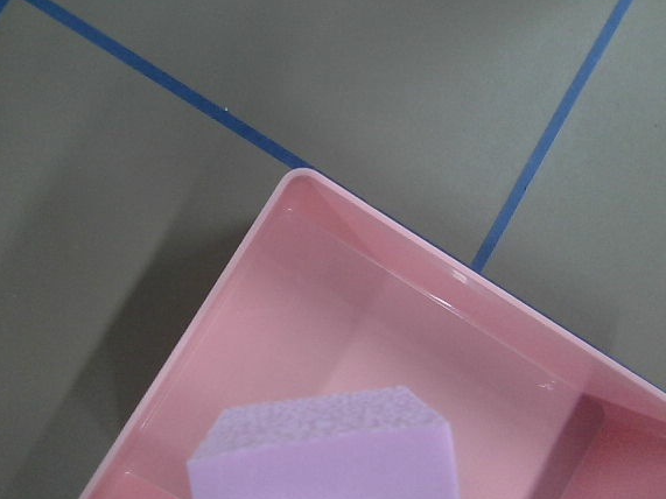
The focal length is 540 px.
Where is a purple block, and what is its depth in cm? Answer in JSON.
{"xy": [356, 461], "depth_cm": 12.0}
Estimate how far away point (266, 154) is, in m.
0.367
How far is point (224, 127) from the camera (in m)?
0.365
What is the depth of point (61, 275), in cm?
35.2
